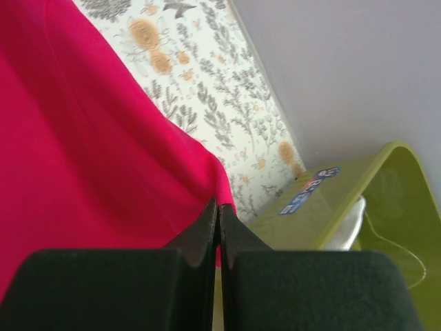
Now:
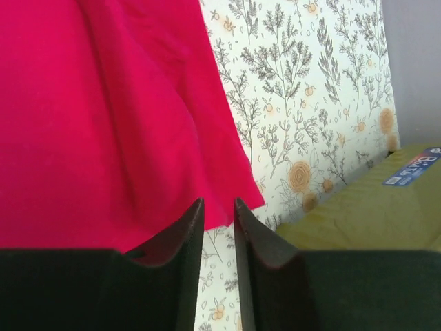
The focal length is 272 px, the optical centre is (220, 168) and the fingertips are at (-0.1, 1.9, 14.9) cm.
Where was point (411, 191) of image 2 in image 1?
[295, 218]
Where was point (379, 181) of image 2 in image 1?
[277, 212]
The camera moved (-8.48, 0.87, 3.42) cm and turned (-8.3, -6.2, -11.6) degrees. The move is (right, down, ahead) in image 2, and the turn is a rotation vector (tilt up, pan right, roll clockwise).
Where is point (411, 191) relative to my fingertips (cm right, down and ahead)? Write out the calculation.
Match in image 1: (295, 218)
Lens distortion: small
With the camera's turn undone = (295, 218) rotated by (8.3, 6.2, 11.6) degrees = (318, 196)
Shift in x = 318 - 411 = -93 px
Pixels from centre = 318 - 220 = 98 px
Depth = (focal length * move right - pixels from centre * move ahead) / shift = (272 * (-8.48) - 98 * 3.42) / (-93) = (-2306.56 - 335.16) / (-93) = -2641.72 / (-93) = 28.4 cm
Right of the camera ≈ 20.2 cm
Down from the camera ≈ 2.4 cm
From the fingertips = (right, down, depth) - fingertips = (20.2, 2.4, 28.4) - (-0.1, 1.9, 14.9) = (20.3, 0.5, 13.5) cm
Between the fingers? no
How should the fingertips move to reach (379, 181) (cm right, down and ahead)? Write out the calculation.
Match in image 1: (277, 212)
Lens distortion: small
With the camera's turn undone = (277, 212) rotated by (8.3, 6.2, 11.6) degrees = (301, 187)
Shift in x = 301 - 379 = -78 px
Pixels from centre = 301 - 220 = 81 px
Depth = (focal length * move right - pixels from centre * move ahead) / shift = (272 * (-8.48) - 81 * 3.42) / (-78) = (-2306.56 - 277.02) / (-78) = -2583.58 / (-78) = 33.1 cm
Right of the camera ≈ 19.5 cm
Down from the camera ≈ 1.6 cm
From the fingertips = (right, down, depth) - fingertips = (19.5, 1.6, 33.1) - (-0.1, 1.9, 14.9) = (19.6, -0.3, 18.2) cm
Between the fingers? no
